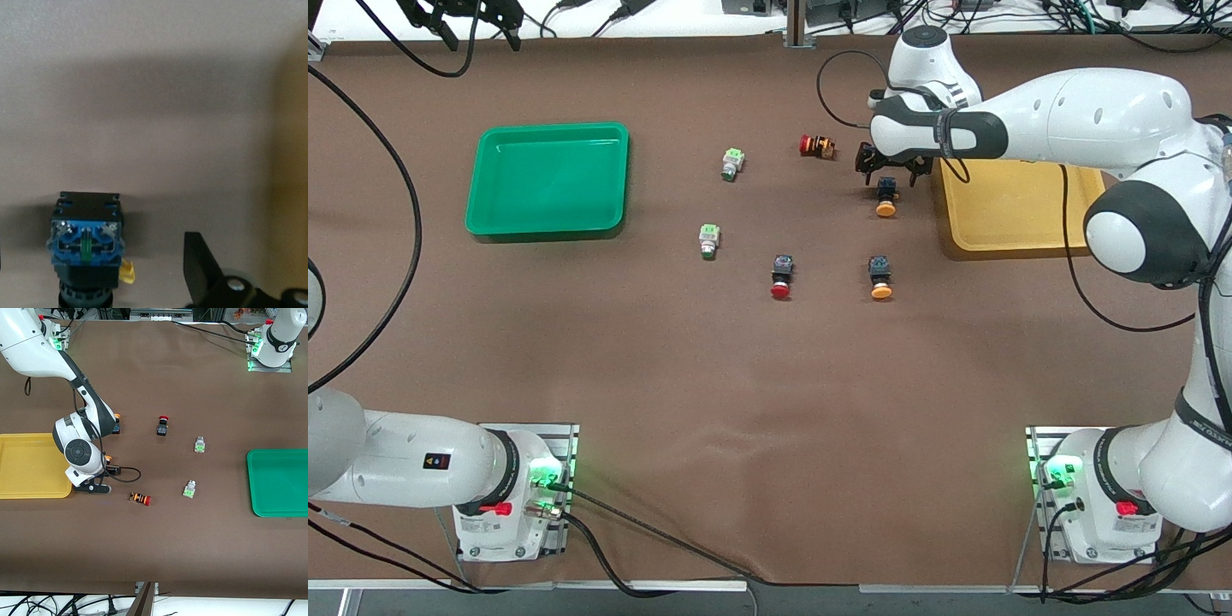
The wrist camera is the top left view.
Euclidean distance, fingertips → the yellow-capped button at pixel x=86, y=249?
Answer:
Approx. 2.0cm.
